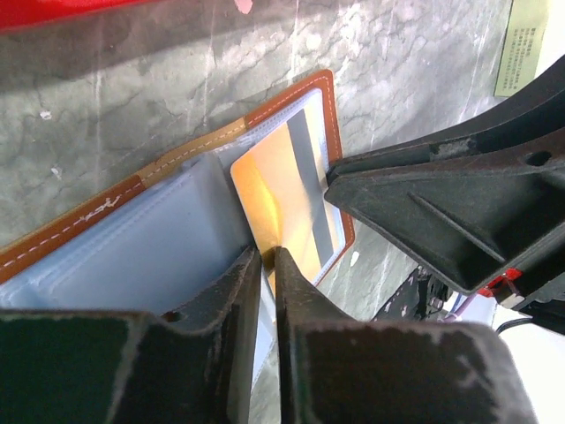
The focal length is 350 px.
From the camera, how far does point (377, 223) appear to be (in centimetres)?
16.0

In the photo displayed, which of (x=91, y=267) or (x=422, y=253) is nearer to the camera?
(x=91, y=267)

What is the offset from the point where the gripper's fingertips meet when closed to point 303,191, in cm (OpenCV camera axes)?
(0.9, -2.9, 0.8)

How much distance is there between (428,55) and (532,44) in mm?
173

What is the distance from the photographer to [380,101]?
0.659 feet

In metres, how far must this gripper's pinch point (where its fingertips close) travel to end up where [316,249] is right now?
0.033

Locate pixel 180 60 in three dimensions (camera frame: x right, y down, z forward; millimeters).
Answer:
(-33, -49, 110)

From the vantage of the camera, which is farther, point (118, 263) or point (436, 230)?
point (436, 230)

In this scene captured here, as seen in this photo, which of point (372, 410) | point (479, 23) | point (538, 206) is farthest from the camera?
point (479, 23)

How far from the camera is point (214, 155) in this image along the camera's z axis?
122mm

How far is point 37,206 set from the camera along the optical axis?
0.303 feet

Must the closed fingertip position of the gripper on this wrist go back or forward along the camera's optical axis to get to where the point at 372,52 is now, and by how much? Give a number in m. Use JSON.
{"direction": "forward", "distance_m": 0.034}

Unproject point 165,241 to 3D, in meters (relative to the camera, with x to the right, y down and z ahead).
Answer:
(-0.037, 0.009, 0.110)

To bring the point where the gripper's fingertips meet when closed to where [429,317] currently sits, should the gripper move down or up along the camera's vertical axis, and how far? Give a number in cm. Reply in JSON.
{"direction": "down", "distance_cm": 8.7}

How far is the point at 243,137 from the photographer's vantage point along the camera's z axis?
0.133 metres

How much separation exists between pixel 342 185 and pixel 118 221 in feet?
0.307

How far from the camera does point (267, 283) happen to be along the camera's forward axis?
15.2 centimetres

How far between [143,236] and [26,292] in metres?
0.032

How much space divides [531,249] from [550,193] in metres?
0.023

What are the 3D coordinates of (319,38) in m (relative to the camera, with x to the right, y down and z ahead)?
(0.017, -0.078, 0.152)

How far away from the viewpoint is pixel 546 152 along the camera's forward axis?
125 millimetres

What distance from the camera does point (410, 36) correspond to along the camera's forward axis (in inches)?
8.15

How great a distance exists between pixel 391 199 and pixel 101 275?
116mm

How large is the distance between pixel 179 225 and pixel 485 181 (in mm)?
120

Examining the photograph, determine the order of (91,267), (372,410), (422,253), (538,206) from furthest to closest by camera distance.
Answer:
1. (422,253)
2. (538,206)
3. (91,267)
4. (372,410)

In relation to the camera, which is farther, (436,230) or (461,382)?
(436,230)

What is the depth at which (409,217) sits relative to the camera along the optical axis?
0.155 m
